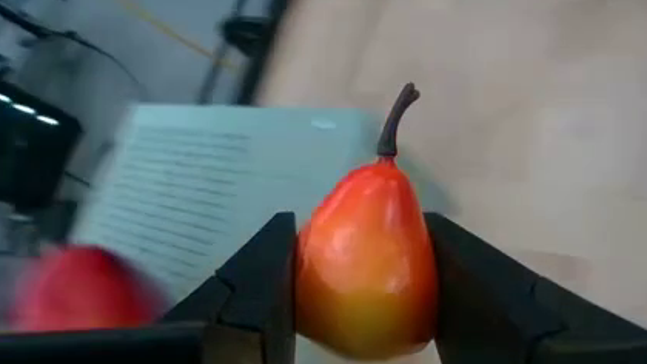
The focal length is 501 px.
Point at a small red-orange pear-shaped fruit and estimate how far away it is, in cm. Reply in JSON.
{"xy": [368, 253], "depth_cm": 8.5}
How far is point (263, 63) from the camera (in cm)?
58.6
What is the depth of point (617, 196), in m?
0.33
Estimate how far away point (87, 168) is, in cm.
221.1
